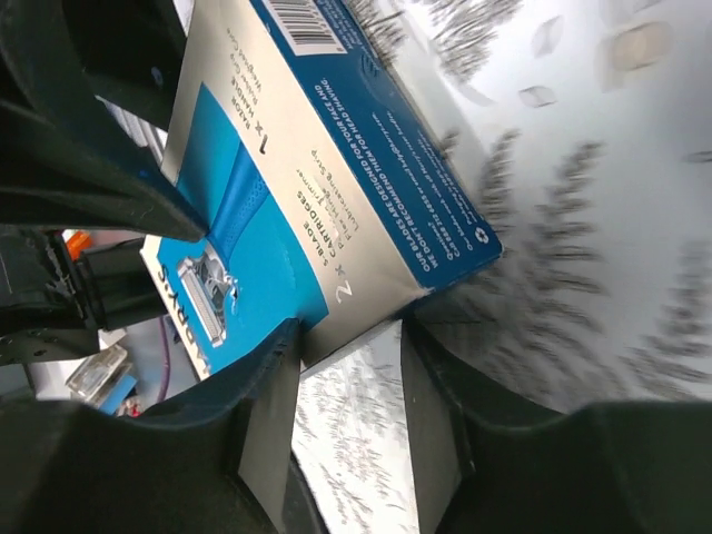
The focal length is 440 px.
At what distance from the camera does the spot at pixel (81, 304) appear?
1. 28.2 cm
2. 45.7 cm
1. 28.2 cm
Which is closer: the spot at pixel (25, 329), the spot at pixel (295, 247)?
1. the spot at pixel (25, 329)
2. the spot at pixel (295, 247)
2. the spot at pixel (295, 247)
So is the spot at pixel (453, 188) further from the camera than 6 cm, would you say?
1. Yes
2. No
1. Yes
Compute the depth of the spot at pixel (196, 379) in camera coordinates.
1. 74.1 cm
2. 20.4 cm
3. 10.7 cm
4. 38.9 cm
4. 38.9 cm
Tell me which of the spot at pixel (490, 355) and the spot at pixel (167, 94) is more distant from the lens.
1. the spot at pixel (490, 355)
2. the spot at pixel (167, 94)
2. the spot at pixel (167, 94)
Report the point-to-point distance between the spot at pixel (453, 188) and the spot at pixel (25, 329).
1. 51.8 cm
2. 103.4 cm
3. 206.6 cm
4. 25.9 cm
4. 25.9 cm
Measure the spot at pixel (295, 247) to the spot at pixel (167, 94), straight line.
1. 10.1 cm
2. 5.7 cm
1. 10.1 cm
